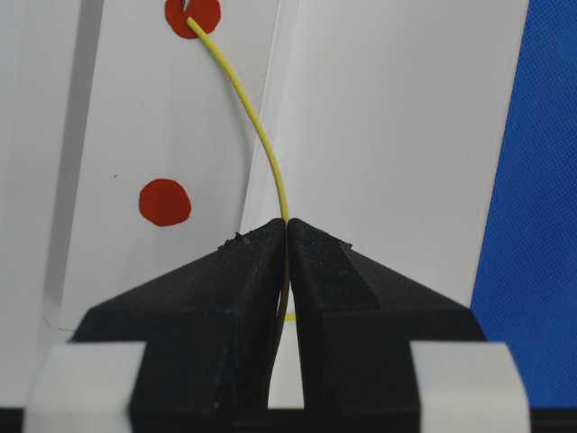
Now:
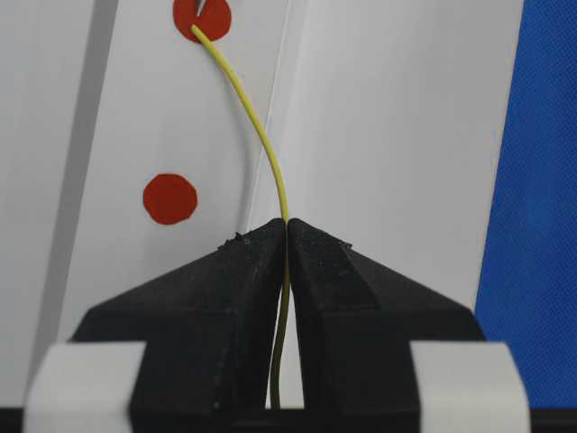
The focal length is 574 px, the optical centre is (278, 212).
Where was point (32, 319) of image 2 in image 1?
[55, 151]
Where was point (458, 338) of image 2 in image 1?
on the gripper
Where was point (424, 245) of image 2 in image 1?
[449, 79]
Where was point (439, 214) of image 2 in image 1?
[465, 47]
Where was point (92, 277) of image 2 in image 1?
[115, 95]
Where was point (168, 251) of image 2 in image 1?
[191, 67]
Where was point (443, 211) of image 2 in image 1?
[469, 44]
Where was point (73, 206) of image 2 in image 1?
[92, 34]
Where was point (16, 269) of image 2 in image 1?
[36, 100]
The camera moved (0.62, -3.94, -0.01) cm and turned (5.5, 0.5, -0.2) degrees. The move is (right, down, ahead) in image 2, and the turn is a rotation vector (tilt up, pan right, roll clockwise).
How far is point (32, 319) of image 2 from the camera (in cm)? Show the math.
Same point in image 1: (55, 151)
Lens distortion: small
With the camera's turn undone = (55, 151) rotated by (-5.5, -0.5, 0.2) degrees = (51, 205)
Disparity in y = 205 - 319 = -114 px
Pixels from centre = 205 - 212 = -7 px
Depth = (focal length * move down - pixels from centre * move ahead) / disparity = (574 * (-3.94) - (-7) * (-0.01)) / (-114) = (-2261.56 - 0.07) / (-114) = -2261.63 / (-114) = 19.8 cm
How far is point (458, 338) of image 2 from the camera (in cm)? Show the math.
Same point in image 1: it moves with the camera, so can't triangulate
Depth ~ 7.0 cm
